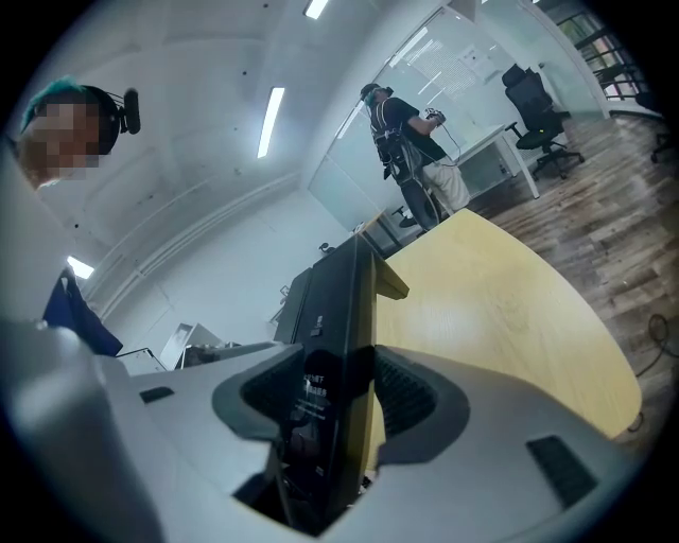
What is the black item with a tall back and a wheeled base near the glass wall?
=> An office chair
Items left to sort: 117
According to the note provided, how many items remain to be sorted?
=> 117 items
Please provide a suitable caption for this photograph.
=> A gripper holds a black box beside a light wooden table in an office.
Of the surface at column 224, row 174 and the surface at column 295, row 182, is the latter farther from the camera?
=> Yes.
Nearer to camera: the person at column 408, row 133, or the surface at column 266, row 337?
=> The person at column 408, row 133.
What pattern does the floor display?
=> Wood-grain planks
